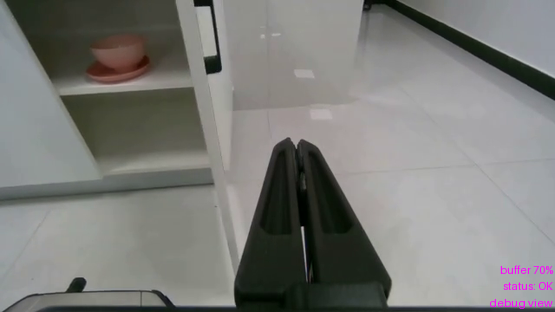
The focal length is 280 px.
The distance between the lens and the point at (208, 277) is 0.76m.
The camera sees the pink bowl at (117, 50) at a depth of 0.73m.
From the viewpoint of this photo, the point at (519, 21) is 1.50m away.
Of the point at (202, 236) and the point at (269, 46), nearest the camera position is the point at (202, 236).
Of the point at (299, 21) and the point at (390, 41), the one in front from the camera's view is the point at (299, 21).
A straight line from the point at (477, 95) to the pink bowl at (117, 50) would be 1.59m long.
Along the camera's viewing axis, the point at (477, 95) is 1.42m out.
